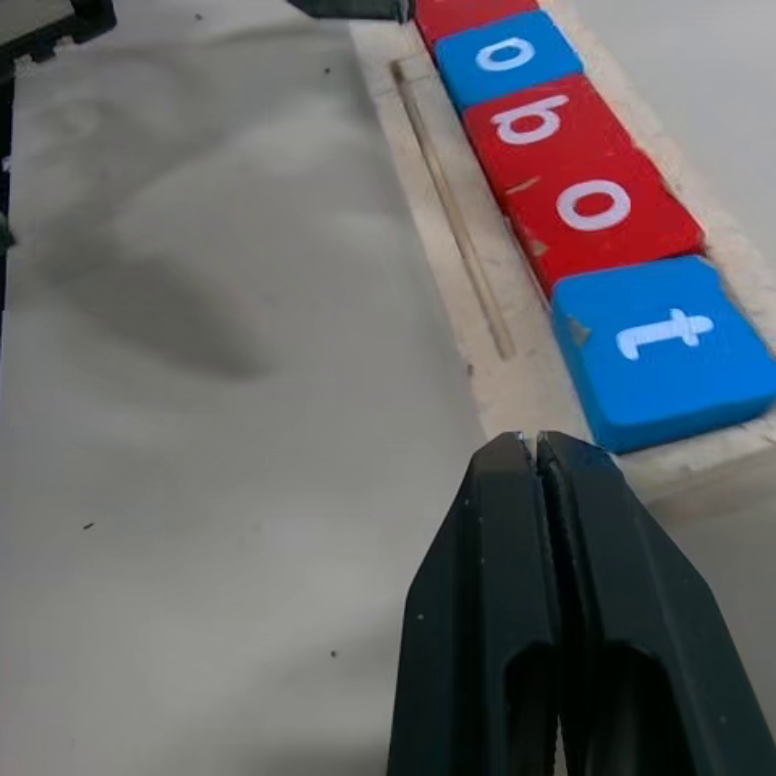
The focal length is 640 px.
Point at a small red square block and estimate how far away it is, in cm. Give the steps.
Location: (524, 133)
Edges: (481, 157), (605, 102)
Span in pixels = √((605 − 481)² + (157 − 102)²) = 136 px
Actual span ≈ 3.1 cm
Depth = focal length × actual span ÷ span in pixels = 640 × 3.1 ÷ 136 = 14.6 cm
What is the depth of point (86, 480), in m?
0.122
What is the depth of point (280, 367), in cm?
12.9
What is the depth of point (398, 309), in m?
0.131
